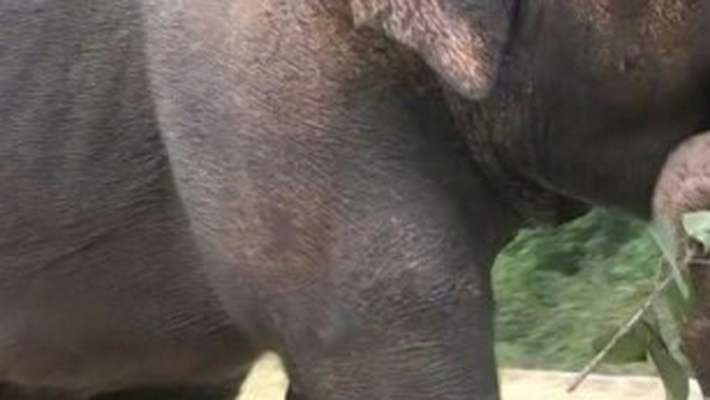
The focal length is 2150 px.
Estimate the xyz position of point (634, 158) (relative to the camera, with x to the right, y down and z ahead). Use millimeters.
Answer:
(300, -45, 2326)

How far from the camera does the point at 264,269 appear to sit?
96.4 inches

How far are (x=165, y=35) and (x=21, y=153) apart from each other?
43 cm

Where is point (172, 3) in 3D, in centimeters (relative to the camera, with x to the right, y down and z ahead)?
(-22, -24, 262)

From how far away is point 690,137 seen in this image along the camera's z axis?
2.29 m

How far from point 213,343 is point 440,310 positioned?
54cm

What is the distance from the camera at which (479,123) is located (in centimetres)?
239

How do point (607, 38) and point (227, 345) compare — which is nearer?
point (607, 38)

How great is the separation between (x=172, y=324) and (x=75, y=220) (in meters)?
0.20

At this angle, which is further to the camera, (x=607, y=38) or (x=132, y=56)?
(x=132, y=56)

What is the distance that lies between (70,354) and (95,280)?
17 cm

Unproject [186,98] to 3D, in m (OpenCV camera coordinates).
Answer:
(-0.20, -0.12, 2.56)

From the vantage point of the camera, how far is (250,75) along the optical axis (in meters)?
2.45

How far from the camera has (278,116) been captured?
242cm

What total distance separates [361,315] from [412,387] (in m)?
0.10

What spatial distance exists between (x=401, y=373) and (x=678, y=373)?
34 centimetres

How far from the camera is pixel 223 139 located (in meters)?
2.49

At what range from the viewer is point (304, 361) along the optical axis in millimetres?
2425

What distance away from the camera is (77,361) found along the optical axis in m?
3.00

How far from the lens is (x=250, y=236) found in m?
2.46
